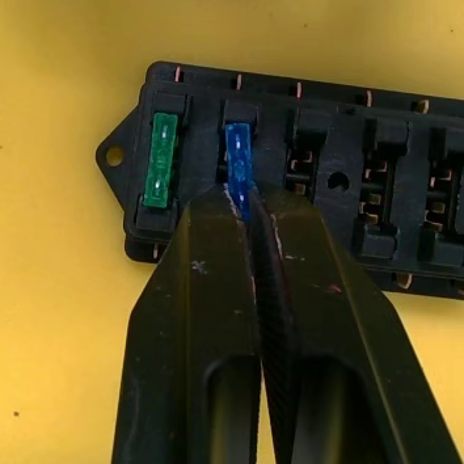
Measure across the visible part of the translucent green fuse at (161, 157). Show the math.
Real span ≈ 2.0 cm
Edges: (155, 208), (167, 113)
Apparent span = sqrt((167 - 155)^2 + (208 - 113)^2) = 96 px
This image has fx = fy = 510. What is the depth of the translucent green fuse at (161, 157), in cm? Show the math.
Depth = focal length * real span / apparent span = 510 * 2.0 / 96 = 10.6 cm
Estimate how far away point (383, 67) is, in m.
0.14
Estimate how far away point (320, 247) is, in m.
0.07
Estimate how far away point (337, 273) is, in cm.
6.8
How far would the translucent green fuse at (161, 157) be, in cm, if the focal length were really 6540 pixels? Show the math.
Depth = focal length * real span / apparent span = 6540 * 2.0 / 96 = 136.2 cm
